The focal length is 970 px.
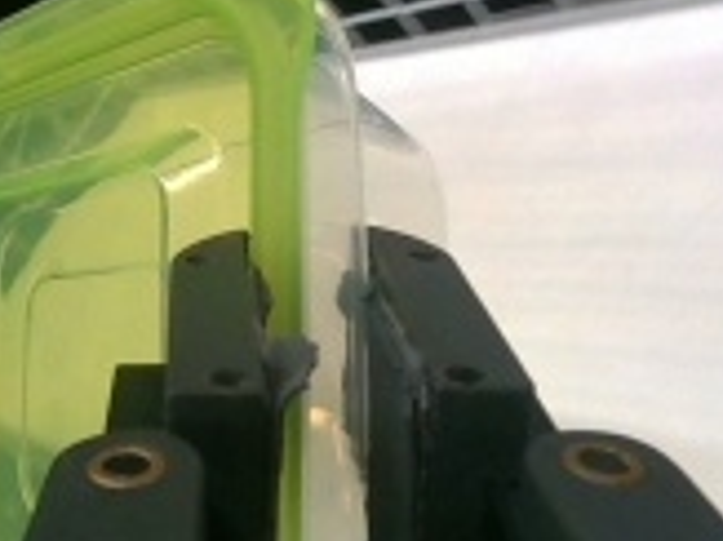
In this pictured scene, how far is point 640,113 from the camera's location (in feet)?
0.718

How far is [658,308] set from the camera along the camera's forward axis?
0.610ft

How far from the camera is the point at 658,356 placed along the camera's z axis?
0.589 feet

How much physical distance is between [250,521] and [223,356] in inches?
0.55

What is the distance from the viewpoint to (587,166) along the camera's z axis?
0.220m

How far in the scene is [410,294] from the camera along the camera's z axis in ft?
0.309

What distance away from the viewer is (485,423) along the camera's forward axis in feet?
0.257

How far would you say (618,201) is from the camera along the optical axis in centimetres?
20.9

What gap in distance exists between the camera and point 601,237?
205 millimetres

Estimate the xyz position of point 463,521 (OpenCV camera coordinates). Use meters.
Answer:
(0.008, 0.020, 0.079)

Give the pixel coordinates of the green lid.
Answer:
[15, 308]

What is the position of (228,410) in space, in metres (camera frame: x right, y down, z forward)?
(-0.011, 0.011, 0.077)
